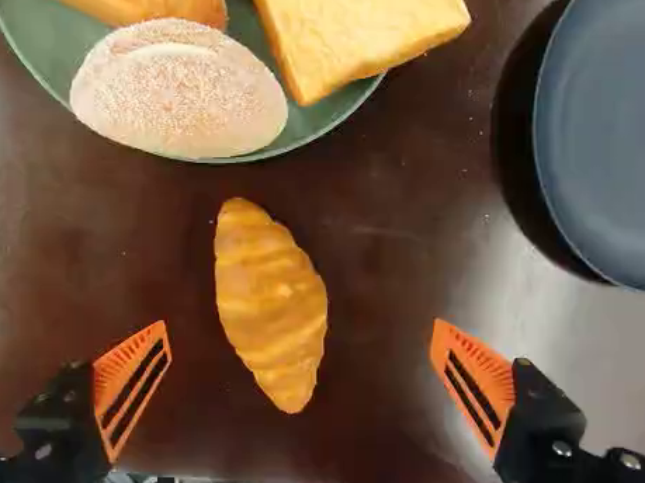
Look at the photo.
**Question:** Before I do anything, I need to know how wide the seeded roll at (179, 89) is. In cm, please.
**Answer:** Best guess: 6.4 centimetres.

**Question:** Depth check: which is nearer the camera, the green plate at (328, 121) or the seeded roll at (179, 89)?
**Answer:** That's the seeded roll.

